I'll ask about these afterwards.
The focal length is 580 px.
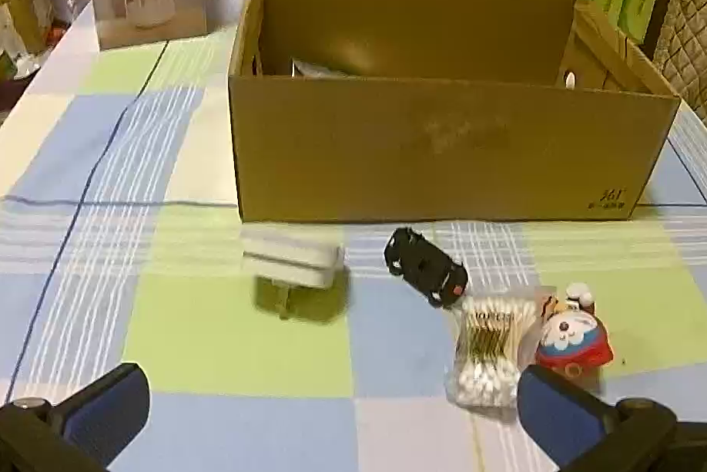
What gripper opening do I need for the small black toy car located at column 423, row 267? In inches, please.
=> 1.3
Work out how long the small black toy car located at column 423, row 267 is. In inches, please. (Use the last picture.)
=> 2.6
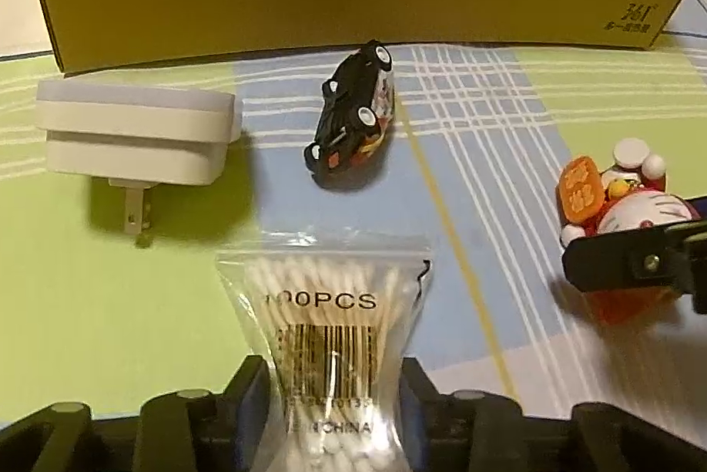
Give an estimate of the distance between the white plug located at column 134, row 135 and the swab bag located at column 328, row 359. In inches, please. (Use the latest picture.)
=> 3.3
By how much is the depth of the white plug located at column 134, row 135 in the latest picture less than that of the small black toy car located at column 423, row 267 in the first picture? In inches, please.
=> 9.3
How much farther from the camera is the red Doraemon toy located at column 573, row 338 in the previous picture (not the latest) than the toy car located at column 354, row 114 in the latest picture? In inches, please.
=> 4.3
